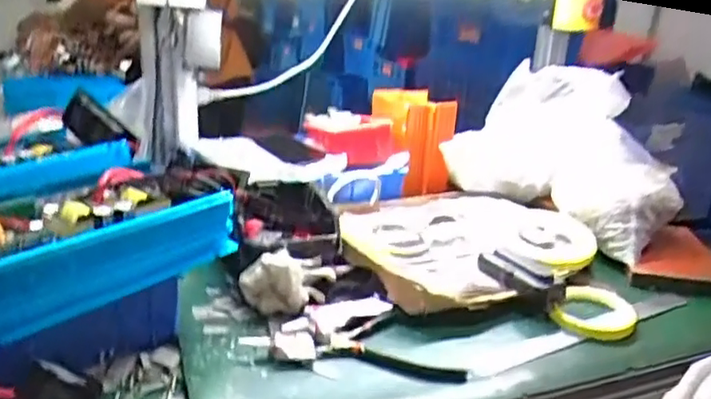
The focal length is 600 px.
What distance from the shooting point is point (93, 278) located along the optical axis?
1.617 ft

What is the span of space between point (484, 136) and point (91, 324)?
0.648 meters

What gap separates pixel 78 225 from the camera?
1.729 feet

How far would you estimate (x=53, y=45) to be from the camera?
4.995 feet

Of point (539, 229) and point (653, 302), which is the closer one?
point (653, 302)

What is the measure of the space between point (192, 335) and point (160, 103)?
0.361 m

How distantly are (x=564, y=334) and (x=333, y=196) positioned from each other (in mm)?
339

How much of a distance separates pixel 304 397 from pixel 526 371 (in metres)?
0.218

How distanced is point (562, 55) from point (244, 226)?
0.723 metres

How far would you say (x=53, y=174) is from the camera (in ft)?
2.038

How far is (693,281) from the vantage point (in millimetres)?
722

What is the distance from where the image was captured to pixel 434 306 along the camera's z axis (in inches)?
25.18

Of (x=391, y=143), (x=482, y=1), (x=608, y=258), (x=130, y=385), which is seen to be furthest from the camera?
(x=482, y=1)

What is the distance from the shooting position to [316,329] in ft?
1.974

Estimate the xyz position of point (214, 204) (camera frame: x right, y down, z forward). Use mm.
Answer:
(-137, 5, 581)

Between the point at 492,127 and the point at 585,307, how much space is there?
1.247ft

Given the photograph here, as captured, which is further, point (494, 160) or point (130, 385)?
point (494, 160)

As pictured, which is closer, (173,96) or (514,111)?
(173,96)

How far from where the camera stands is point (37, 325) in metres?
0.463

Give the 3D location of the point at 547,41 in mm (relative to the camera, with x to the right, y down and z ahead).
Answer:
(333, -275, 1040)

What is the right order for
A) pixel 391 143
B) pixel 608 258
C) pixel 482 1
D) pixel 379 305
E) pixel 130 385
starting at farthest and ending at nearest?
pixel 482 1, pixel 391 143, pixel 608 258, pixel 379 305, pixel 130 385

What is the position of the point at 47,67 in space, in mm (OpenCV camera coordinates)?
(-784, -337, 1528)

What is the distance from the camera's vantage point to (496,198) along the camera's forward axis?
35.16 inches
